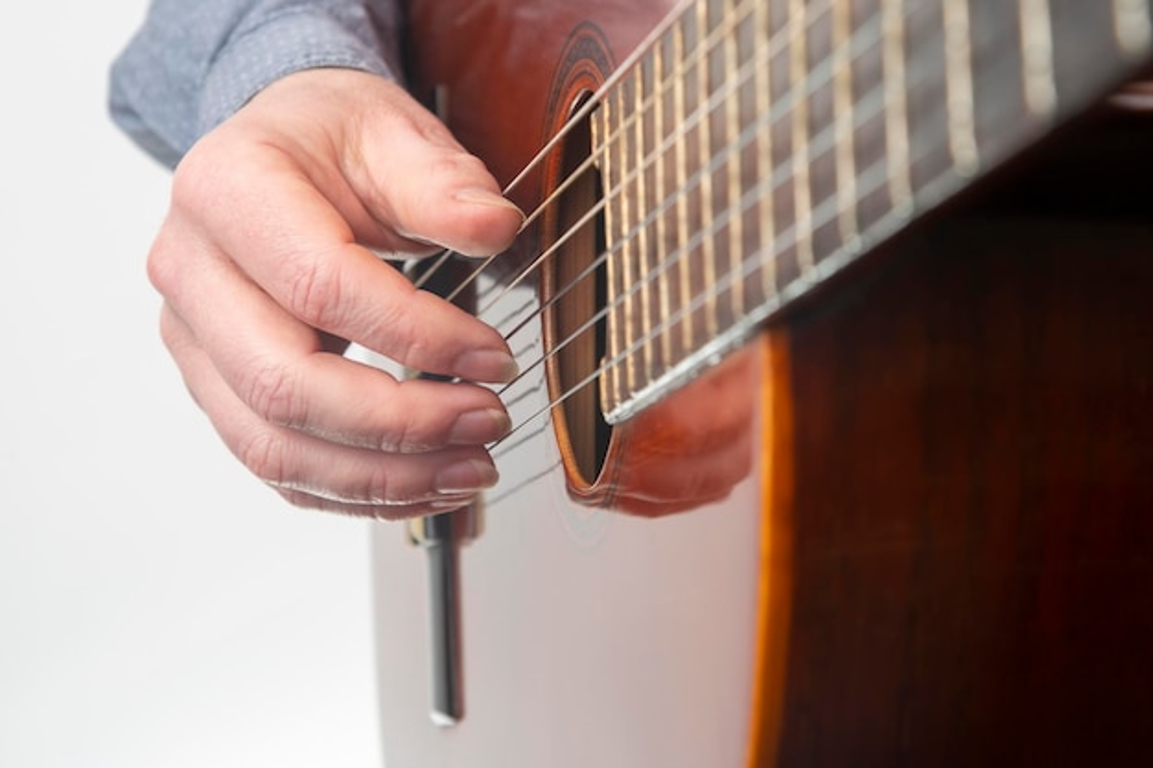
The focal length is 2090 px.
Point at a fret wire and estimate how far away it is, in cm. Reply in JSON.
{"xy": [680, 174], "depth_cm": 36.0}
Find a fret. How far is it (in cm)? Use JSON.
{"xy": [680, 153], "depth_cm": 36.0}
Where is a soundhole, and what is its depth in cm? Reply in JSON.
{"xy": [577, 304], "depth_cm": 45.3}
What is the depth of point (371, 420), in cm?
45.0
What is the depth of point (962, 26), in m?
0.295
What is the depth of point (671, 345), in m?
0.367
